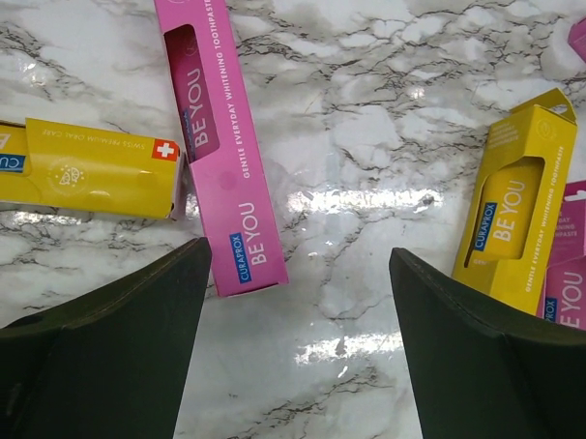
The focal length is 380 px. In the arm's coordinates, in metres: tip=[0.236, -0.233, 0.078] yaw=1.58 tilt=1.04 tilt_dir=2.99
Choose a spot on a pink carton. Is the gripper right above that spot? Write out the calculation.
Pink carton: at (239, 225)
Where the gripper would land: (283, 260)
Gap right in the image ≈ -0.020 m
Gap up in the image ≈ 0.016 m
Image right, in the arm's axes = (cos(yaw), sin(yaw)) = (cos(1.58), sin(1.58)) = (-0.009, 1.000)
Image up, in the arm's axes = (-sin(yaw), cos(yaw)) = (-1.000, -0.009)
Move = gap right × image right + gap up × image up = -0.020 × (-0.009, 1.000) + 0.016 × (-1.000, -0.009) = (-0.016, -0.020) m
Target = tip + move = (0.236, -0.233) + (-0.016, -0.020) = (0.220, -0.253) m
Distance to move = √((-0.016)² + (-0.020)²) = 0.026 m
Lined up (within 0.02 m)? 0.026 ≥ 0.02, so no
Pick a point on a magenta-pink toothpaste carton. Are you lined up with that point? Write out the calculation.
Magenta-pink toothpaste carton: at (581, 299)
Where the gripper would land: (283, 260)
Gap right in the image ≈ 0.183 m
Gap up in the image ≈ -0.022 m
Image right, in the arm's axes = (cos(yaw), sin(yaw)) = (cos(1.58), sin(1.58)) = (-0.009, 1.000)
Image up, in the arm's axes = (-sin(yaw), cos(yaw)) = (-1.000, -0.009)
Move = gap right × image right + gap up × image up = 0.183 × (-0.009, 1.000) + (-0.022) × (-1.000, -0.009) = (0.020, 0.183) m
Target = tip + move = (0.236, -0.233) + (0.020, 0.183) = (0.256, -0.050) m
Distance to move = √(0.020² + 0.183²) = 0.184 m
Lined up (within 0.02 m)? 0.184 ≥ 0.02, so no
